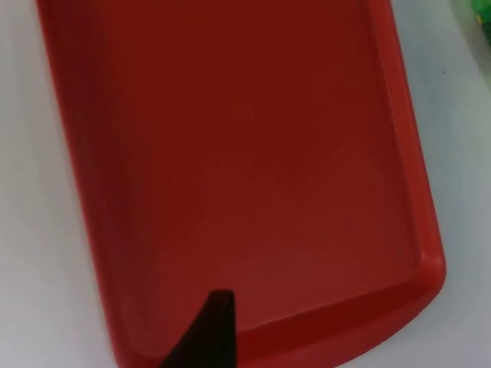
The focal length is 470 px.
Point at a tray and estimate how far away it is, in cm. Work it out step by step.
Location: (242, 138)
Edges: (82, 205), (416, 134)
Span in pixels = √((416 − 82)² + (205 − 134)²) = 341 px
Physical span ≈ 25.6 cm
Depth = focal length × physical span ÷ span in pixels = 470 × 25.6 ÷ 341 = 35.3 cm
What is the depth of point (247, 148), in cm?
35.0
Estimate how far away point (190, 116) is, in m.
0.341
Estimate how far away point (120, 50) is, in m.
0.332
